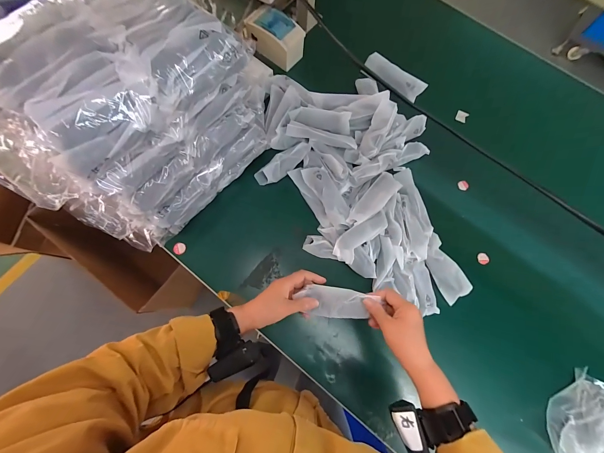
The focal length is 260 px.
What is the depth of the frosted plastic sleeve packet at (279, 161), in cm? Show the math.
Endpoints: (258, 183), (307, 143)
Actual span ≈ 14.0 cm
Apparent span = √((307 − 258)² + (183 − 143)²) = 63 px
Depth = focal length × actual span ÷ apparent span = 260 × 14.0 ÷ 63 = 57.8 cm
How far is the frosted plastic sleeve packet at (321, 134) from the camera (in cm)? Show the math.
Endpoints: (286, 127), (357, 145)
Actual span ≈ 16.1 cm
Apparent span = √((357 − 286)² + (145 − 127)²) = 73 px
Depth = focal length × actual span ÷ apparent span = 260 × 16.1 ÷ 73 = 57.3 cm
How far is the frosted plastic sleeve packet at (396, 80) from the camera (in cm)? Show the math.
Endpoints: (370, 54), (421, 93)
Actual span ≈ 16.4 cm
Apparent span = √((421 − 370)² + (93 − 54)²) = 64 px
Depth = focal length × actual span ÷ apparent span = 260 × 16.4 ÷ 64 = 66.6 cm
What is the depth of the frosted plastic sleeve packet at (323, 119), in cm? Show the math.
Endpoints: (290, 116), (349, 124)
Actual span ≈ 13.6 cm
Apparent span = √((349 − 290)² + (124 − 116)²) = 60 px
Depth = focal length × actual span ÷ apparent span = 260 × 13.6 ÷ 60 = 58.9 cm
